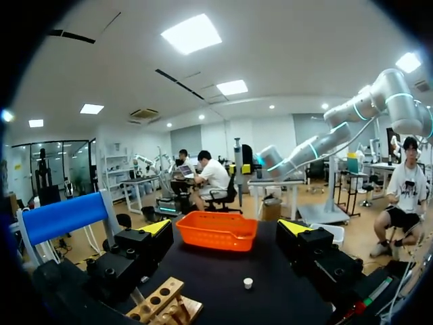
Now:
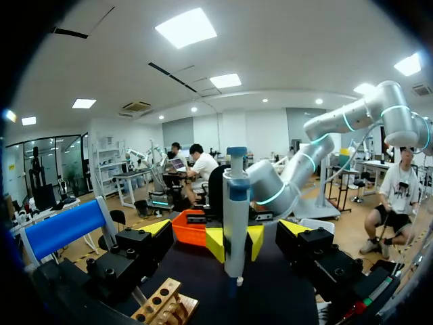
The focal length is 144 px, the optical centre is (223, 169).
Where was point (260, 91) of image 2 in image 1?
[267, 97]
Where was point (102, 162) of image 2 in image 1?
[110, 168]
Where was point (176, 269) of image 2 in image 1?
[180, 271]
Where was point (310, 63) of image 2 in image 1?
[314, 67]
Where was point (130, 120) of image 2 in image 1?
[139, 128]
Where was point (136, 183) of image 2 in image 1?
[144, 189]
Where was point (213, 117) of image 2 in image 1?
[221, 125]
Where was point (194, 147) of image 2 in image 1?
[202, 154]
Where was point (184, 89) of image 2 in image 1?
[191, 96]
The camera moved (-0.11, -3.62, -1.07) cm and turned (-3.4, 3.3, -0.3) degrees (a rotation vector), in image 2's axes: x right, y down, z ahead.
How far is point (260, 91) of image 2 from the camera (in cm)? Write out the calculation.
Same point in image 1: (267, 97)
Lens distortion: too large to triangulate
Estimated depth ≈ 329.0 cm
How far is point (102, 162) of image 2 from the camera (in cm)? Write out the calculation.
Same point in image 1: (110, 168)
Lens distortion: too large to triangulate
Estimated depth ≈ 333.6 cm
